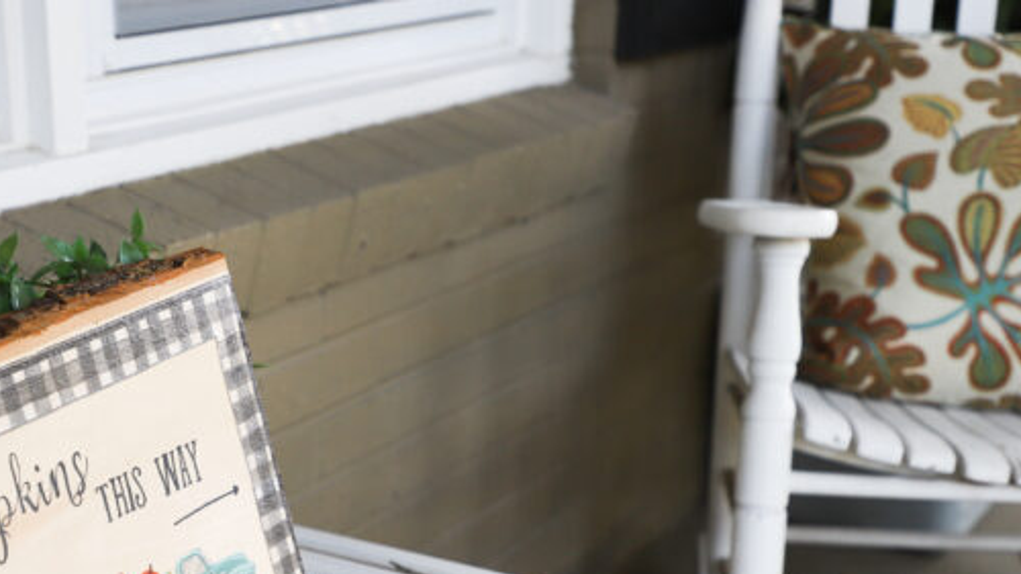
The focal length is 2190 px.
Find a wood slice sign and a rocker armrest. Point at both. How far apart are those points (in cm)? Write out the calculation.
Wood slice sign: at (45, 525), depth ≈ 122.8 cm
Rocker armrest: at (766, 219), depth ≈ 187.1 cm
Offset in the image plane ≈ 57.0 cm
Depth offset = 187.1 - 122.8 = 64.3 cm
Total distance = √(offset in the image plane² + depth offset²) = √(57.0² + 64.3²) = 85.9 cm
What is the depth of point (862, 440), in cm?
195.6
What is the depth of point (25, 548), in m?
1.218
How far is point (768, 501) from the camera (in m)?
1.963
